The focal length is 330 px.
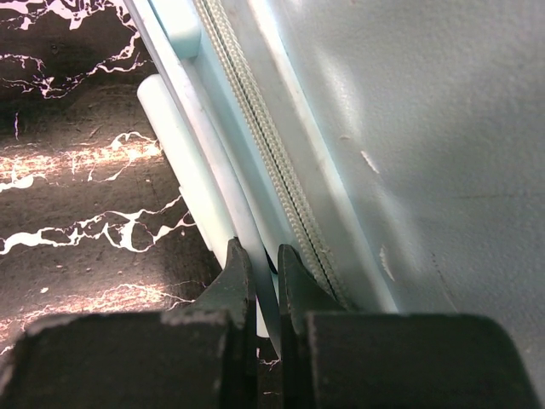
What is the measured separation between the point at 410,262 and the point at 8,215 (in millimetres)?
213

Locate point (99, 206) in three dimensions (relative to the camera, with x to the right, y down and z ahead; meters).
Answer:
(-0.107, -0.001, 0.201)

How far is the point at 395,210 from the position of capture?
9.2 centimetres

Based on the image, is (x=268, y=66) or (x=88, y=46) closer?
(x=268, y=66)

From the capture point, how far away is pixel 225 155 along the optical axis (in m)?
0.134

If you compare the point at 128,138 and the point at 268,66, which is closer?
the point at 268,66

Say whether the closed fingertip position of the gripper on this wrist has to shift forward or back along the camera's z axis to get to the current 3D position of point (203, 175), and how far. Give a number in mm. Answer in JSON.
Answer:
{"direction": "forward", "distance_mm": 32}

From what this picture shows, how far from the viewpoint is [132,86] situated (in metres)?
0.210

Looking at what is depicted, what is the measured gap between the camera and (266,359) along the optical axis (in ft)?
0.732

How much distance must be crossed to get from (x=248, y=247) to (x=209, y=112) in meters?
0.057

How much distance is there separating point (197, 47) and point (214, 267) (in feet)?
0.437

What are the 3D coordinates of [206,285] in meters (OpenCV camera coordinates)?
(-0.045, 0.050, 0.216)

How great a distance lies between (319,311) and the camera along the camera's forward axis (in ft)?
0.249

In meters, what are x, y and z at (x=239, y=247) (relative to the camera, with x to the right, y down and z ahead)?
(-0.014, 0.015, 0.131)

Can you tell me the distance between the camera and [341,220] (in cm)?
10.8

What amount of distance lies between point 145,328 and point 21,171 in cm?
21.0

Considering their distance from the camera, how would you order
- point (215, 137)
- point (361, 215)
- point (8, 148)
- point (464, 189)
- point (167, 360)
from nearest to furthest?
1. point (167, 360)
2. point (464, 189)
3. point (361, 215)
4. point (215, 137)
5. point (8, 148)

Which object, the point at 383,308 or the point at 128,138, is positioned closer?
the point at 383,308

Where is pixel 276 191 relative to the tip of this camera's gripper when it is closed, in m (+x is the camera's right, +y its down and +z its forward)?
(0.002, -0.026, -0.026)

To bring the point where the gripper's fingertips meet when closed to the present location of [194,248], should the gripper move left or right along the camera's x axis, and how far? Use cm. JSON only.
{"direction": "left", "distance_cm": 5.1}

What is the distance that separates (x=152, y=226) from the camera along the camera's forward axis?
0.685 feet

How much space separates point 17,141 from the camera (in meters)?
0.191

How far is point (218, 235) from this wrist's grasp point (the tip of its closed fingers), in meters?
0.045

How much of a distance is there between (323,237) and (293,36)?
0.065m

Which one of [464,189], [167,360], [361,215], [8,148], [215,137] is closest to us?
[167,360]

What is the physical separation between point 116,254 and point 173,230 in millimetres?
36

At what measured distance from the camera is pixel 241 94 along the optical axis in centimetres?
12.1
